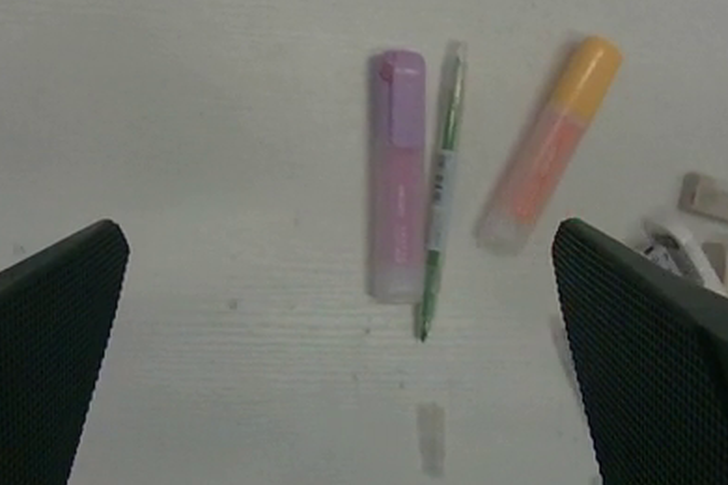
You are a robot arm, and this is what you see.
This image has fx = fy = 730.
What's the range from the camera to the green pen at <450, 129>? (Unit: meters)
~0.352 m
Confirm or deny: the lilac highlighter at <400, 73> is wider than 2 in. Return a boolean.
False
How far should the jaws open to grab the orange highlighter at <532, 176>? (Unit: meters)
~0.025 m
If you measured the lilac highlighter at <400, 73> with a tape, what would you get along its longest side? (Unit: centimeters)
~11.7 cm
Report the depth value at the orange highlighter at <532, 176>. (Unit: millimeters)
~354 mm
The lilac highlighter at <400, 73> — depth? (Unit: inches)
~13.1 in
